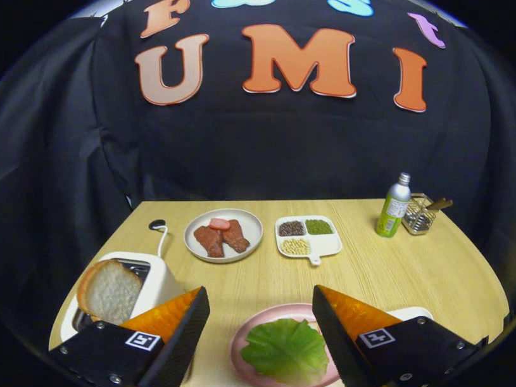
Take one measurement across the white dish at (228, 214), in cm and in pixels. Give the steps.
Actual size ~ 19.9 cm
Opposite edges: (184, 235), (261, 235)
Size in pixels = 261 - 184 = 77 px
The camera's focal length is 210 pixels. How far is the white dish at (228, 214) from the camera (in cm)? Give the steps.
Distance from the camera = focal length * actual size / size in pixels = 210 * 19.9 / 77 = 54.3 cm
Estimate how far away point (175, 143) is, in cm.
72.2
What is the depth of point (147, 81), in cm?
54.8
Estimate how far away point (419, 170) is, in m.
0.651
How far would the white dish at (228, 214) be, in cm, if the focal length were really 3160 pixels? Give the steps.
Distance from the camera = focal length * actual size / size in pixels = 3160 * 19.9 / 77 = 816.7 cm
